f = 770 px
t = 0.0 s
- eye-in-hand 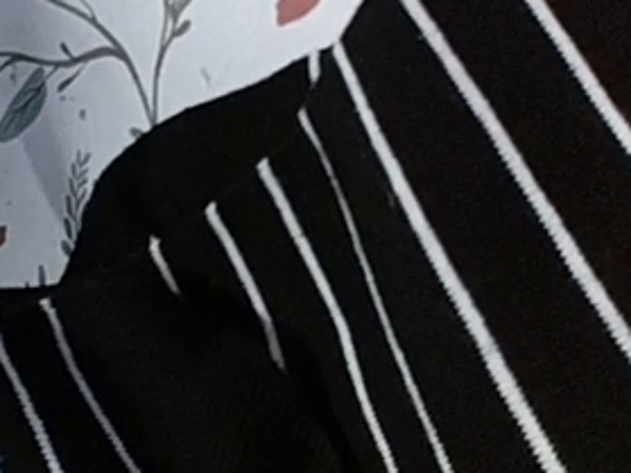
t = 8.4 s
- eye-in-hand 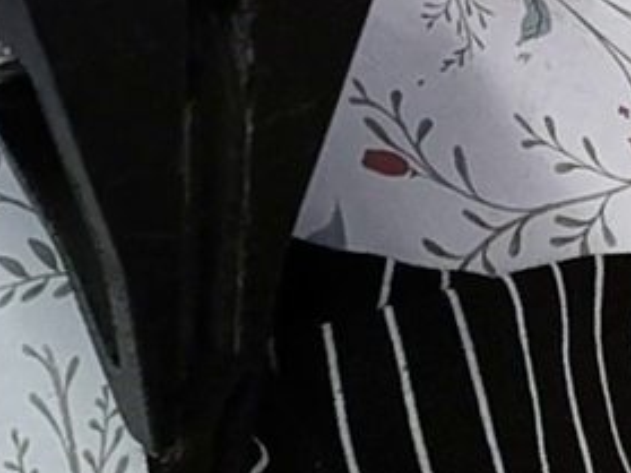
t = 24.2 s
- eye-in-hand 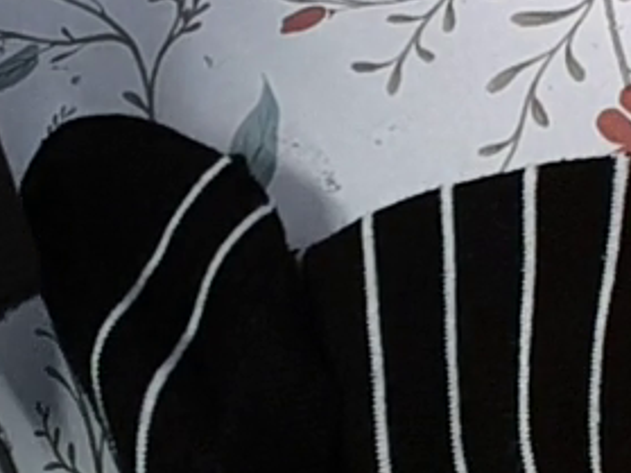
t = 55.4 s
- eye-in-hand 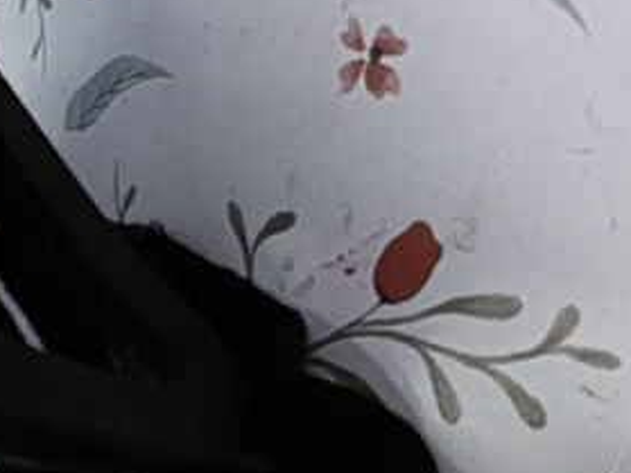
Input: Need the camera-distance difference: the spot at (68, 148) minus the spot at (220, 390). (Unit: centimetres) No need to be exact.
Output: About 4 cm.
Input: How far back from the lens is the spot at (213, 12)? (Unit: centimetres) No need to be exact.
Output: About 11 cm.
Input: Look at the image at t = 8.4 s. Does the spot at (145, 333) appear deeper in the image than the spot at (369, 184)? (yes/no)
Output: No.
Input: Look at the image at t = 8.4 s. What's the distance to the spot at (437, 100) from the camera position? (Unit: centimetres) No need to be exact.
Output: About 18 cm.
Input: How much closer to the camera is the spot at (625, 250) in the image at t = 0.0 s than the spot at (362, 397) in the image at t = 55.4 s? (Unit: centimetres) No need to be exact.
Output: 2 cm.
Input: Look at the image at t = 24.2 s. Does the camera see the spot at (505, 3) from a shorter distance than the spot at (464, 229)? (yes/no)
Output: No.
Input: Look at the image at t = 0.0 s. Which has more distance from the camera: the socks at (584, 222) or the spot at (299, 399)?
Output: The spot at (299, 399).
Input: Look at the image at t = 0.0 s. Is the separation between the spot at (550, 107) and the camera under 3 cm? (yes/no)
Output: No.
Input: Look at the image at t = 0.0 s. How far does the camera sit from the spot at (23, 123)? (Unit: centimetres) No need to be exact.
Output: About 18 cm.
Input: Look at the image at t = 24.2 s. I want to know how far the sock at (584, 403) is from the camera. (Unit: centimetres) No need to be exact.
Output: About 9 cm.
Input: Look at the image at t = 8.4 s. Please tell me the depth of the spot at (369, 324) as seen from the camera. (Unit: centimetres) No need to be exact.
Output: About 13 cm.
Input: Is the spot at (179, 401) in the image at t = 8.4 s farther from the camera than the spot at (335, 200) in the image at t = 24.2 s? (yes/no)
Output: No.
